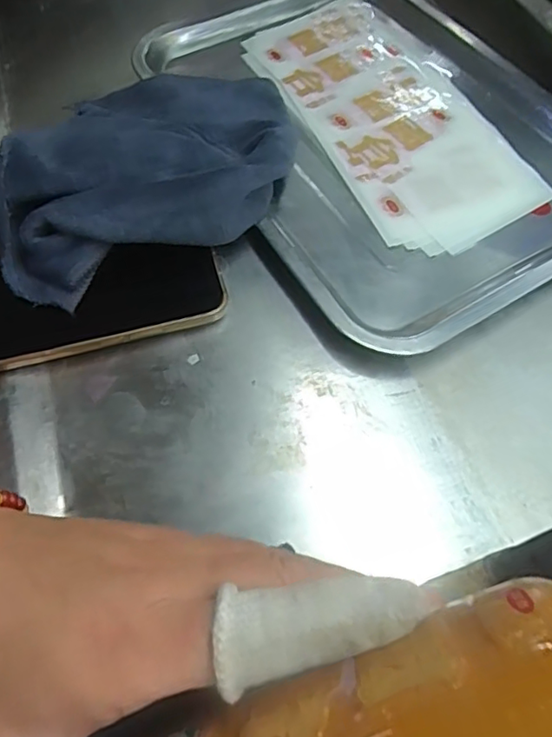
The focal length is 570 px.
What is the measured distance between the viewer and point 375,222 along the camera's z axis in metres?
0.381

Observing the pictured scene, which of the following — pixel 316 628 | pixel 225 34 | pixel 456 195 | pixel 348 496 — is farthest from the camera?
pixel 225 34

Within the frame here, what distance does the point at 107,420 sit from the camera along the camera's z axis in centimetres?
32.1

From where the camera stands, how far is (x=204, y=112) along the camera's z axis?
0.381m

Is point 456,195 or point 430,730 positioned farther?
point 456,195

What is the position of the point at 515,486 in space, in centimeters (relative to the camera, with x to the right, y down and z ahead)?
(12.5, 5.9, 31.7)

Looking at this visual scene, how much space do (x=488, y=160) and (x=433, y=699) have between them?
1.220ft

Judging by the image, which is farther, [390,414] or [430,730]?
[390,414]

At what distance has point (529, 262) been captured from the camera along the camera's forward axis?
366 millimetres

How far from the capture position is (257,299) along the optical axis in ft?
1.162

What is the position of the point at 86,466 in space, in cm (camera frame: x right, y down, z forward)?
(-10.1, 5.0, 31.0)

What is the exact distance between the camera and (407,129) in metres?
0.425

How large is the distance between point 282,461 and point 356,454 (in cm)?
4.0

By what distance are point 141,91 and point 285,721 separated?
399 mm

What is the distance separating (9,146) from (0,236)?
5.2cm

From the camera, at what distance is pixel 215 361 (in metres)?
0.337

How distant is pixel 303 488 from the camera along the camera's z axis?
0.307 m

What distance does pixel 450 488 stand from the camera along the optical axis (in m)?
0.313

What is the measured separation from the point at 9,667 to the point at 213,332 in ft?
0.666

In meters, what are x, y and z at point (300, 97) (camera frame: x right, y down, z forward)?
(0.020, -0.220, 0.440)

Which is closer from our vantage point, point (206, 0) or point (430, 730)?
point (430, 730)

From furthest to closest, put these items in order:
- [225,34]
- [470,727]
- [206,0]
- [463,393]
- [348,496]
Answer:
[206,0] → [225,34] → [463,393] → [348,496] → [470,727]

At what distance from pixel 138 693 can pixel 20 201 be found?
25.5cm
